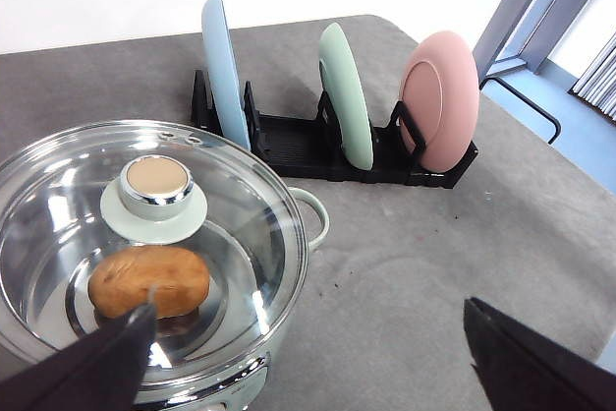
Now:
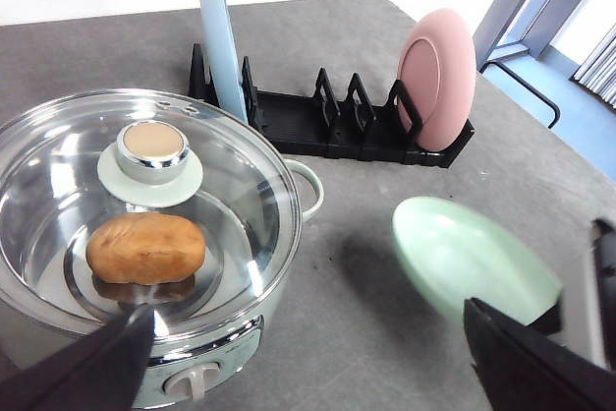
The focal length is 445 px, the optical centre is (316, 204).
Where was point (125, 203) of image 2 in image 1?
[128, 240]
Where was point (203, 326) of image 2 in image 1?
[210, 368]
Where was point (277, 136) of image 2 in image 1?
[280, 159]
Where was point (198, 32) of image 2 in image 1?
[200, 57]
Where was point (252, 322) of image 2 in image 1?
[259, 360]
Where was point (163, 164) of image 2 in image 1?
[167, 201]
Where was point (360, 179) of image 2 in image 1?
[364, 202]
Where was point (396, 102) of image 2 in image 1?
[398, 123]
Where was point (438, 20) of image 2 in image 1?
[440, 42]
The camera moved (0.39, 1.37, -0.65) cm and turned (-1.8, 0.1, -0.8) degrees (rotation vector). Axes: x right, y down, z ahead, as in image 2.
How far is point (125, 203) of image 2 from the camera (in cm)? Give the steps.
In image 1: (128, 240)
Lens distortion: small
Corrected for the turn = (128, 240) rotated by (1.8, -0.1, 0.8) degrees = (127, 223)
Shift in y = 223 - 203 = 20 px
Pixels from centre = 223 - 204 = 19 px
Depth = (focal length · move down - pixels from centre · move ahead) / shift = (445 · 1.37 - 19 · (-0.65)) / 20 = (609.65 - (-12.35)) / 20 = 622 / 20 = 31.1 cm
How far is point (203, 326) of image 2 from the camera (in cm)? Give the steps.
In image 1: (210, 368)
Lens distortion: small
Corrected for the turn = (210, 368) rotated by (1.8, -0.1, 0.8) degrees = (208, 351)
Shift in y = 351 - 326 = 25 px
Pixels from centre = 351 - 204 = 147 px
Depth = (focal length · move down - pixels from centre · move ahead) / shift = (445 · 1.37 - 147 · (-0.65)) / 25 = (609.65 - (-95.55)) / 25 = 705.2 / 25 = 28.2 cm
